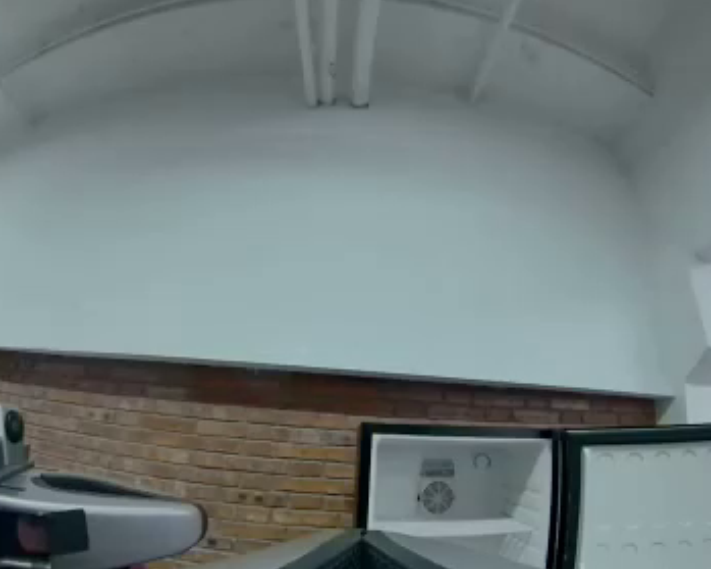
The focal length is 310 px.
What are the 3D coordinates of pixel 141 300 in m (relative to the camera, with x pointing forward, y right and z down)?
(1.054, -0.799, 0.022)

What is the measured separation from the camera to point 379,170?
53.76 inches

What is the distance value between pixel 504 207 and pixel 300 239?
895 millimetres

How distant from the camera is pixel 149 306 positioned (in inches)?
41.10

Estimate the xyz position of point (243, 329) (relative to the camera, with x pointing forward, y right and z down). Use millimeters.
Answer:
(1015, -381, 140)

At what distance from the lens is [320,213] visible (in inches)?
48.85

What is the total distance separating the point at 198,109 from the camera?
1.566 m

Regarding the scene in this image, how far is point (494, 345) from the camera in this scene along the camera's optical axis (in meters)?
1.034

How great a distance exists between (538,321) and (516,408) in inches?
14.35

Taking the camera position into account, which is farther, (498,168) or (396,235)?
(498,168)

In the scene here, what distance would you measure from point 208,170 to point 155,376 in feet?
2.954

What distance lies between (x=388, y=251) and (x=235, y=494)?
1044 millimetres

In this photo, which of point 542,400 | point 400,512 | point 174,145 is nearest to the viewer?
point 400,512

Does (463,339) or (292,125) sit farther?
(292,125)

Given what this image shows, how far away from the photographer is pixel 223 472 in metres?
0.903

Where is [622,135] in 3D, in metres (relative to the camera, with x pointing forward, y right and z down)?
(1.692, 1.740, -1.137)

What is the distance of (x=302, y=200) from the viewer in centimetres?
126.7

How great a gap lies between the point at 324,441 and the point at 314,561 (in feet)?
3.372

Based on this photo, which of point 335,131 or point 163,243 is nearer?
point 163,243

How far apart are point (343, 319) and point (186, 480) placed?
816 mm

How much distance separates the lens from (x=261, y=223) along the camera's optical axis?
1211mm

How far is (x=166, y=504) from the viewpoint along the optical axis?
10.8cm

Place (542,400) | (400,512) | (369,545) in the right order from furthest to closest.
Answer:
1. (542,400)
2. (400,512)
3. (369,545)
